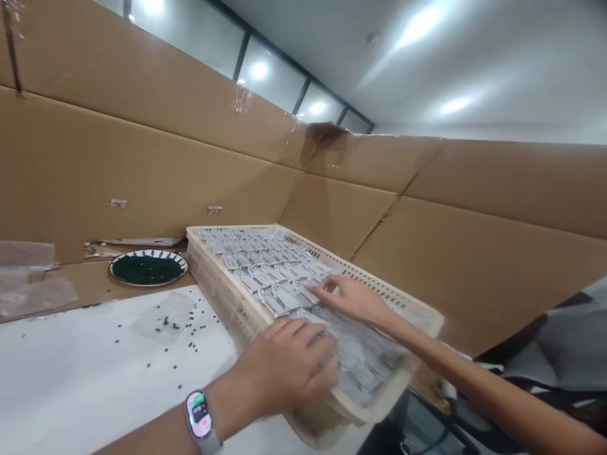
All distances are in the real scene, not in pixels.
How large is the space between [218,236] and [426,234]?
0.579 metres

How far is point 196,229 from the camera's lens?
1.815 ft

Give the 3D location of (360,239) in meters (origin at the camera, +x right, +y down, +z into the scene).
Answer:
(0.172, 0.050, 0.709)

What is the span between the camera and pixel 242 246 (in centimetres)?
56.4

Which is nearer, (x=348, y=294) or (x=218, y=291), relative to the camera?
(x=348, y=294)

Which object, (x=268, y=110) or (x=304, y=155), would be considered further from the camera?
(x=304, y=155)

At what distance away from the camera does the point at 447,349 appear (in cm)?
32.2

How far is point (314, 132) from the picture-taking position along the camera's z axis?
0.709 m

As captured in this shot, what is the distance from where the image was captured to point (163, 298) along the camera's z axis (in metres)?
0.398

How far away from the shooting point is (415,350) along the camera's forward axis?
1.085 feet

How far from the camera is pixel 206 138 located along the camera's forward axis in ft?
1.452

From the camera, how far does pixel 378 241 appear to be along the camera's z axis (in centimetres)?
68.2

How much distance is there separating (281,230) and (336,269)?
0.953 ft

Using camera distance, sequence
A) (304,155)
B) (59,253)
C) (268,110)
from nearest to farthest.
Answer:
(59,253), (268,110), (304,155)

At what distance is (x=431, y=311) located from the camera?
586mm

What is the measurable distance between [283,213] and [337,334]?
0.603 meters

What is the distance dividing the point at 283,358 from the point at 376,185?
0.612m

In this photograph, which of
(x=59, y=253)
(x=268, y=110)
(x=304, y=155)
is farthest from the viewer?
(x=304, y=155)

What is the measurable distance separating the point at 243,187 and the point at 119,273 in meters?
0.474

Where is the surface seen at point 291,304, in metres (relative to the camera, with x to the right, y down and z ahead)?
(-0.025, 0.196, 0.391)

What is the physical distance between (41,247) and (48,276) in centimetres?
9.1

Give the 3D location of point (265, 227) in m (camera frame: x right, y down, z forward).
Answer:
(-0.157, 0.001, 0.805)

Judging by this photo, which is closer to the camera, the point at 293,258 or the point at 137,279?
the point at 137,279
